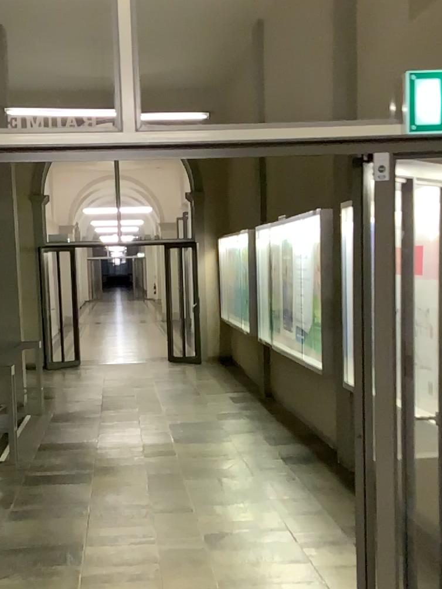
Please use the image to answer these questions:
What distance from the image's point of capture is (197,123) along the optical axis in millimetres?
3132

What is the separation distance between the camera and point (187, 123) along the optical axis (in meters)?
3.15

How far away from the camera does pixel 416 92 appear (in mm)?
3173

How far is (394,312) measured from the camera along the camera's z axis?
3.54 meters

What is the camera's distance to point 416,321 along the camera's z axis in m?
3.49

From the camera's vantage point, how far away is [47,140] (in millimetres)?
3064

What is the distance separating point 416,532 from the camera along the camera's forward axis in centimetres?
372
